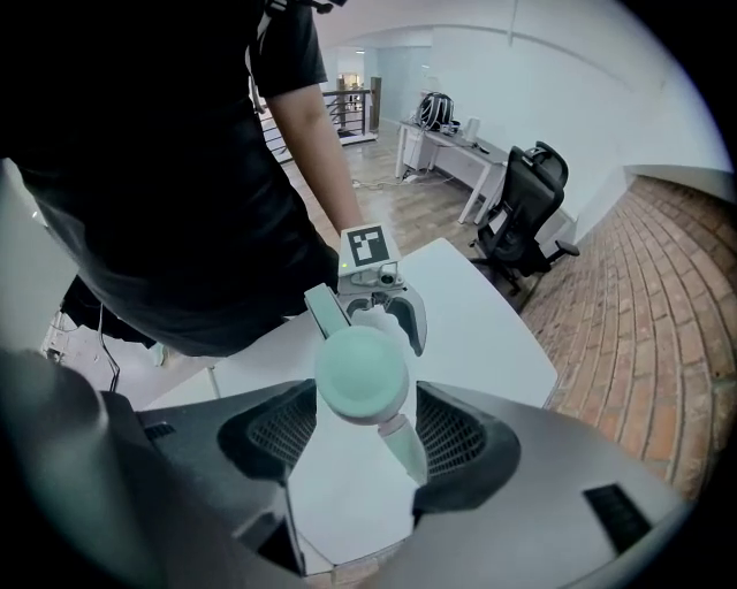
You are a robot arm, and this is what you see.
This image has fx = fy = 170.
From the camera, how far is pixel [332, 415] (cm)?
Depth: 32.3 centimetres.
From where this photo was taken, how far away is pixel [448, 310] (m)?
That's 0.433 metres.
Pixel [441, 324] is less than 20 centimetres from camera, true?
no
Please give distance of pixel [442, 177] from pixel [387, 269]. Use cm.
~293.0 centimetres
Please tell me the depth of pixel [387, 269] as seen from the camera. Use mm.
It's about 235 millimetres away.
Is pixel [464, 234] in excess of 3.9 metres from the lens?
no
